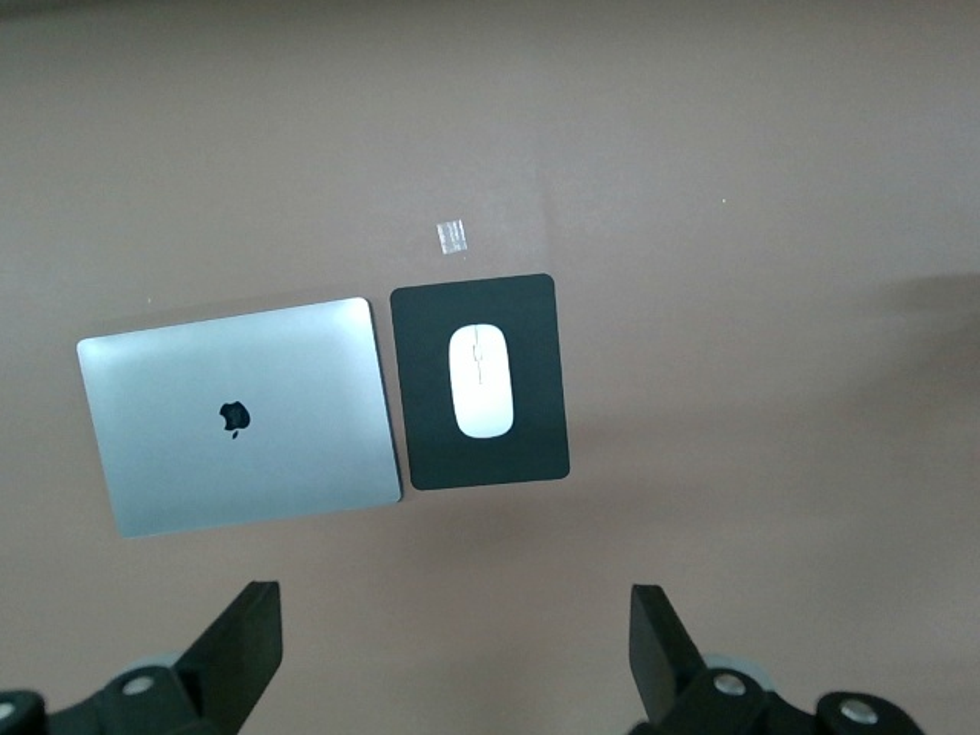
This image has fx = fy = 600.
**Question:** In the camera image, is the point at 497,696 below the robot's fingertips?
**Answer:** Yep.

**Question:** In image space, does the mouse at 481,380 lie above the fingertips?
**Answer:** Yep.

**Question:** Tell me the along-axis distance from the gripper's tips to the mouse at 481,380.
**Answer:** Roughly 43.2 cm.

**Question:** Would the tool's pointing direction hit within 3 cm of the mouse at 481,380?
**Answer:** Yep.

